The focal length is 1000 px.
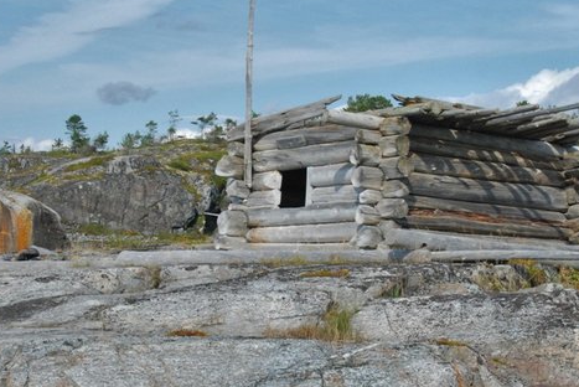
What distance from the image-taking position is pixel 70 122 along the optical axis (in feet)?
207

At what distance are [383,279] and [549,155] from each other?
340 inches

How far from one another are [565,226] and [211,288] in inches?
415

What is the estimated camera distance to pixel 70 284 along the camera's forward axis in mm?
13837

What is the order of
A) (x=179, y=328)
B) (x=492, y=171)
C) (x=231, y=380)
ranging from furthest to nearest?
(x=492, y=171), (x=179, y=328), (x=231, y=380)

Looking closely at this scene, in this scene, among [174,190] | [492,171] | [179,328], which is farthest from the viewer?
[174,190]

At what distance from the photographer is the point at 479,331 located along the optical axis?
11.1 metres

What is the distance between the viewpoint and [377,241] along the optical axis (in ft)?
57.5

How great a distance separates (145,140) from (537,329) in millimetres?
47138

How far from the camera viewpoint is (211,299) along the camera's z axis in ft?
40.1

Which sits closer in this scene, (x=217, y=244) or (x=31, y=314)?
(x=31, y=314)

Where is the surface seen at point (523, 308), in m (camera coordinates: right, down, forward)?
(2.68, 1.31, 11.34)

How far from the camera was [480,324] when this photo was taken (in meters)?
11.2

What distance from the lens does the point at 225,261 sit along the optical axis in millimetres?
15432

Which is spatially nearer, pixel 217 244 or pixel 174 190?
pixel 217 244

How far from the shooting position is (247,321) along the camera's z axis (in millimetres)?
11785

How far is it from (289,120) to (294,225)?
6.61ft

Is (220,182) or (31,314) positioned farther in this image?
(220,182)

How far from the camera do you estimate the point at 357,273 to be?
524 inches

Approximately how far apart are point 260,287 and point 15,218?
1271 cm

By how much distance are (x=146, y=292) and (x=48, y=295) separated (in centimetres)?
135

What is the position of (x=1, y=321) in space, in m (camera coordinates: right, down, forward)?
(-3.51, 1.57, 12.16)

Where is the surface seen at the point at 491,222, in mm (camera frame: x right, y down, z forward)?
(3937, 568, 19373)
